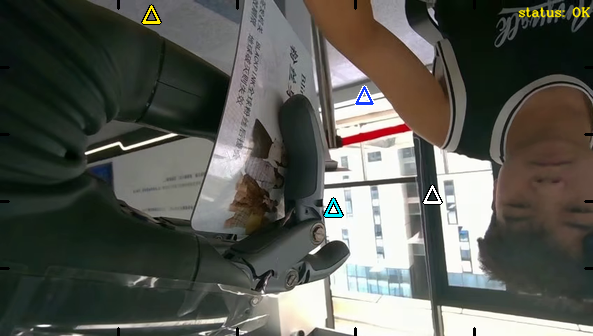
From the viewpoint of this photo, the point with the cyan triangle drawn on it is 4.09 m away.
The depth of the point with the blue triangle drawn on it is 3.63 m.
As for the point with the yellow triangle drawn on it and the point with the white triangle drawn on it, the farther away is the point with the white triangle drawn on it.
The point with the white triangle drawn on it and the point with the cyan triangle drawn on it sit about 1.30 m from each other.
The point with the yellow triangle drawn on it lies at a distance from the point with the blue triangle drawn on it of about 2.47 m.
